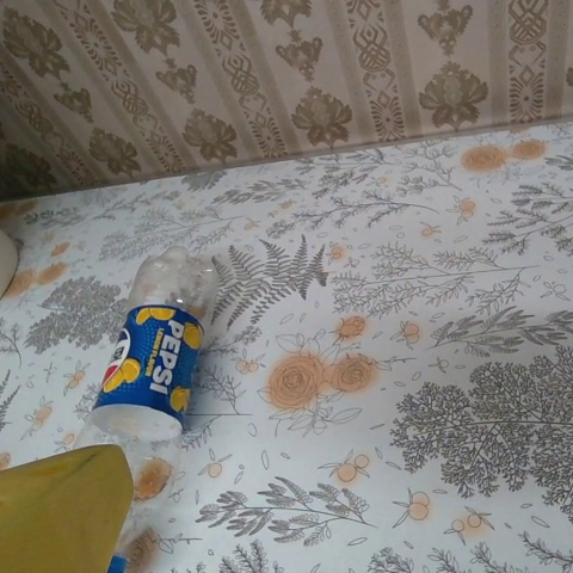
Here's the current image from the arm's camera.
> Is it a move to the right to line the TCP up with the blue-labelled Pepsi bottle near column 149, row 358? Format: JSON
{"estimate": false}
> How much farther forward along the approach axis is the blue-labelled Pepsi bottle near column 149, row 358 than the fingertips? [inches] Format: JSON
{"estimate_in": 7.3}
